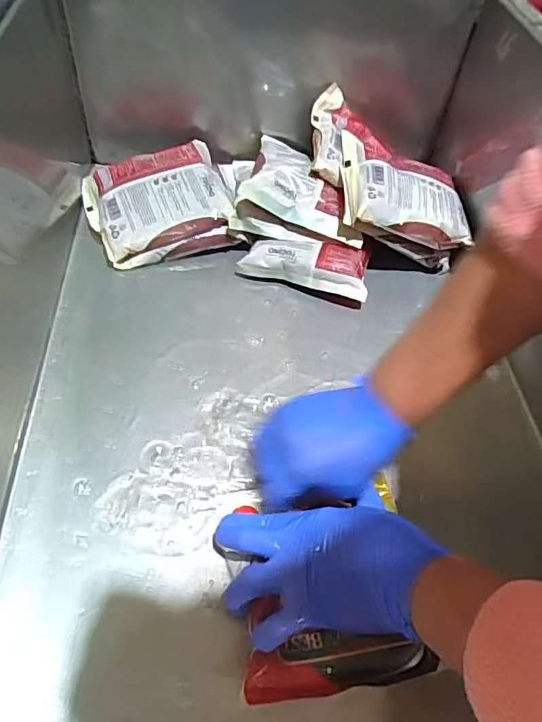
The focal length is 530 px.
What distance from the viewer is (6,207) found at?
574 mm

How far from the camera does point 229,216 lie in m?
0.59

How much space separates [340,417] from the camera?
1.280 ft

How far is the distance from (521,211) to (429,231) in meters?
0.29

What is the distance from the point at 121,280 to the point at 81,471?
9.12 inches

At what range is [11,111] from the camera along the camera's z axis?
0.58 metres

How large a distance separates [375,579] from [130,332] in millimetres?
332

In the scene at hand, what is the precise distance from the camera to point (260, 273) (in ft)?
1.92

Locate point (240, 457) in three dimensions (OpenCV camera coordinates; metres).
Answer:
(-0.026, 0.084, 0.460)

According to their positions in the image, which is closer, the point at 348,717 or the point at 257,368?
the point at 348,717

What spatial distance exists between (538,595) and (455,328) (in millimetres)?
153

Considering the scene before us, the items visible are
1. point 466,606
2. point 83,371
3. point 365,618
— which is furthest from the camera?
point 83,371

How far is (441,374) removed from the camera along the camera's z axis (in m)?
0.34

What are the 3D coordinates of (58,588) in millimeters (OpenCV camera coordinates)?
(-154, 165, 381)

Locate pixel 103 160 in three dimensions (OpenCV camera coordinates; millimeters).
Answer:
(-222, -266, 696)

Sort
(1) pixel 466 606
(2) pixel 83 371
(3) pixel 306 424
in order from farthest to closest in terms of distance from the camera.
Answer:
(2) pixel 83 371
(3) pixel 306 424
(1) pixel 466 606

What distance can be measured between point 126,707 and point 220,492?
16.0 cm

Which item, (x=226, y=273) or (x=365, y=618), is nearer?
(x=365, y=618)

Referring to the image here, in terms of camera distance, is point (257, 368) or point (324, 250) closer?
point (257, 368)

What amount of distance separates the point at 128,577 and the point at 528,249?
344mm

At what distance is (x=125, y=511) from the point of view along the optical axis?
0.41 metres

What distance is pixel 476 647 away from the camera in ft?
0.85

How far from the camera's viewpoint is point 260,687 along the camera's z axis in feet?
1.11
